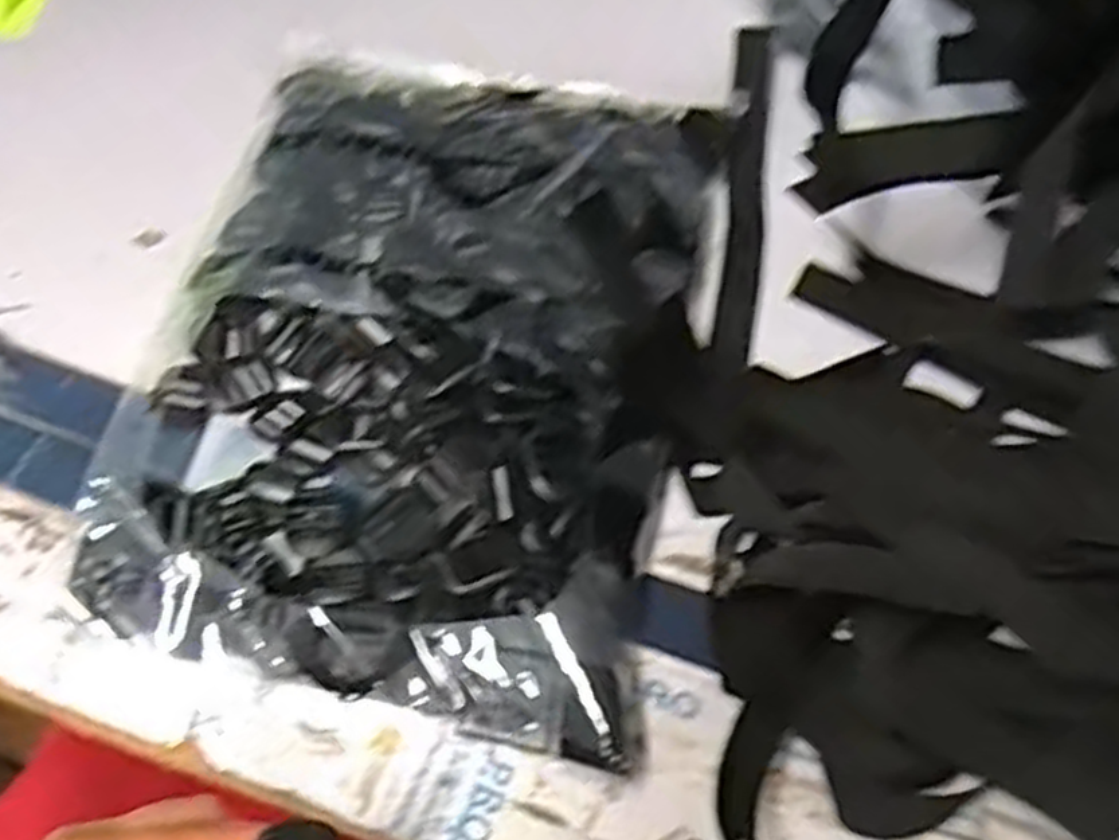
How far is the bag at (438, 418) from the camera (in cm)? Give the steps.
Edges: (439, 71), (350, 699)
Physical size: about 33.2 cm
Apparent size = sqrt((439 - 350)^2 + (699 - 71)^2) = 634 px
Focal length: about 1030 px
Depth = focal length * physical size / apparent size = 1030 * 33.2 / 634 = 53.9 cm
